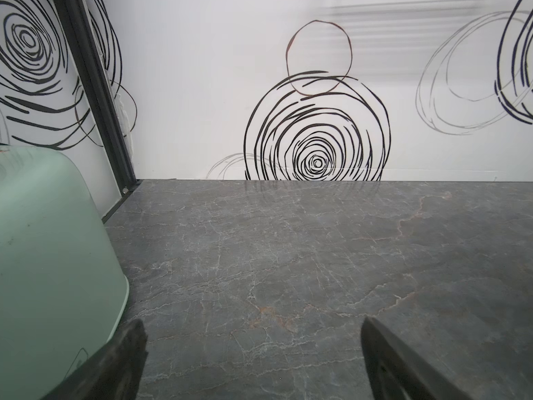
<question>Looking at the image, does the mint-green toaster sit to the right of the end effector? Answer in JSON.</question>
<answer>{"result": false}</answer>
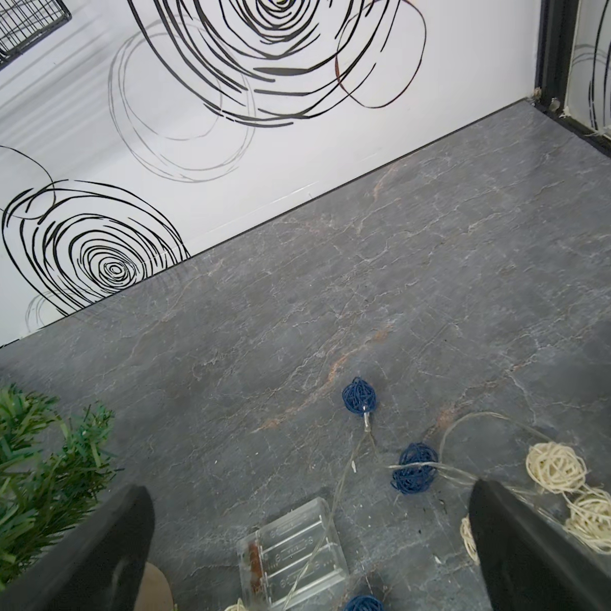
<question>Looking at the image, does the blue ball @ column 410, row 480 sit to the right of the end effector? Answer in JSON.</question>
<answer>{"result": true}</answer>
